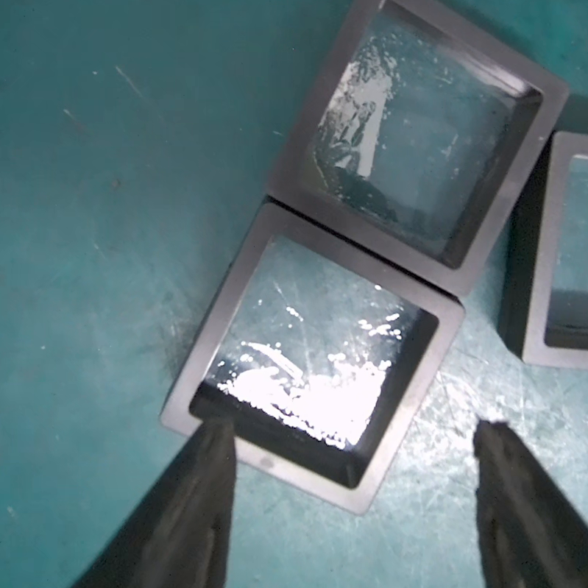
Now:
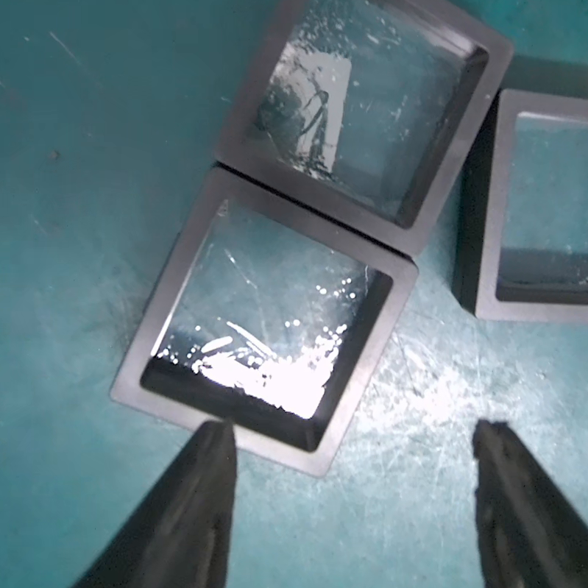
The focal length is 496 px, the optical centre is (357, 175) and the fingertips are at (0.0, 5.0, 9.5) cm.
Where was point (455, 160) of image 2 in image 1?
[505, 201]
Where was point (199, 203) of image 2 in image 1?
[250, 236]
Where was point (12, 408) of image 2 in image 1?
[66, 424]
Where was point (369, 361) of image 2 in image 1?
[413, 400]
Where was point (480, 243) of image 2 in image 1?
[529, 285]
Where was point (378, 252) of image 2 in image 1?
[425, 292]
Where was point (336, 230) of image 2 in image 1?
[383, 268]
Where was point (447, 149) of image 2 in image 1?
[497, 189]
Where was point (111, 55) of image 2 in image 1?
[172, 89]
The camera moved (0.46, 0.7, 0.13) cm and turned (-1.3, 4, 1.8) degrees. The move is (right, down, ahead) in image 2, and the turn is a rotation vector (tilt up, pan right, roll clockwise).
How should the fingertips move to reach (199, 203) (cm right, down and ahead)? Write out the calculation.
In image 1: (250, 236)
Lens distortion: small, but non-square pixels can throw off triangulation
Depth ≈ 14.2 cm
Right of the camera = (x - centre x) · depth / focal length = (199 - 357) · 14.2 / 496 = -4.5 cm
Down from the camera = (y - centre y) · depth / focal length = (203 - 175) · 14.2 / 496 = 0.8 cm
Offset = (right, down, depth) - fingertips = (-4.5, 0.8, 14.2) - (0.0, 5.0, 9.5) = (-4.5, -4.2, 4.7) cm
If I closed now, would that point be between the fingertips? no
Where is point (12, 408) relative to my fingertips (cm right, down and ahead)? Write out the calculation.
In image 1: (66, 424)
Lens distortion: small, but non-square pixels can throw off triangulation
Depth ≈ 15.1 cm
Right of the camera ≈ -10.5 cm
Down from the camera ≈ 6.7 cm
Offset = (right, down, depth) - fingertips = (-10.5, 6.7, 15.1) - (0.0, 5.0, 9.5) = (-10.5, 1.7, 5.6) cm
If I closed now, would that point be between the fingertips? no
